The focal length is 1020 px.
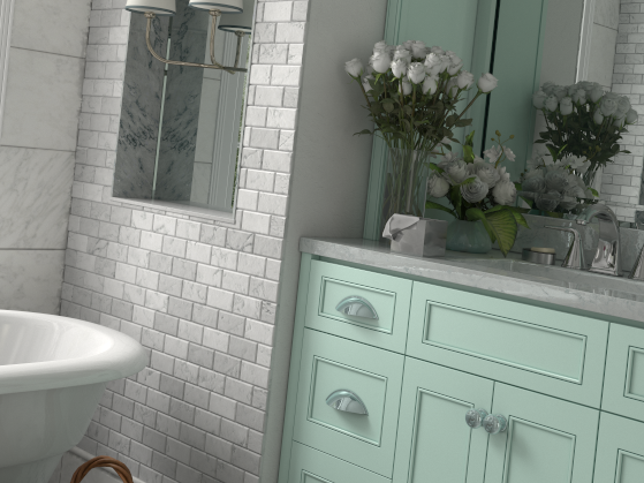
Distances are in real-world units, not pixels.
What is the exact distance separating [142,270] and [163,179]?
41 cm

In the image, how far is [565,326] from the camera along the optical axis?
2558 mm

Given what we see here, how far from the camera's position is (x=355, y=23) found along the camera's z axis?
324 cm

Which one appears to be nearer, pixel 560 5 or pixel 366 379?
pixel 366 379

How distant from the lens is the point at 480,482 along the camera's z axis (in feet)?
8.96

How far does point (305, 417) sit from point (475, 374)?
0.65 m

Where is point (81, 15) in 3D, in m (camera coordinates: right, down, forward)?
(-0.94, -0.88, 3.88)

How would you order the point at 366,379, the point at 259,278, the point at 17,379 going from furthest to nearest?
the point at 259,278
the point at 366,379
the point at 17,379

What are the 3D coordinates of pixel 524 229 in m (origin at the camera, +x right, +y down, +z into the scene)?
(0.68, -0.04, 3.46)

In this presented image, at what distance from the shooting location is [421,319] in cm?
287

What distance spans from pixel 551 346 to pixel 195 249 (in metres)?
1.32

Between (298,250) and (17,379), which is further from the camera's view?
(298,250)

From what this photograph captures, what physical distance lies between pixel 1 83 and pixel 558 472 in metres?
2.36

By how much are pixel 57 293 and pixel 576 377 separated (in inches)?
86.6

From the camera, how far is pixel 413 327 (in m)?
2.89

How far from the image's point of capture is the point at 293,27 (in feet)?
10.2

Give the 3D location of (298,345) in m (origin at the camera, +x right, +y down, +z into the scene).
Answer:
(-0.07, 0.32, 3.20)

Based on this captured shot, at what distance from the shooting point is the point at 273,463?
10.6 feet

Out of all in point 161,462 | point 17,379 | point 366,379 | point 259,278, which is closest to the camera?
point 17,379

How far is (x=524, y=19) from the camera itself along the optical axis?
11.4 ft

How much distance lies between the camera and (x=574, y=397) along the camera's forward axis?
2.54 metres

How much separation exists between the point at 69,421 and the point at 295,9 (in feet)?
4.57
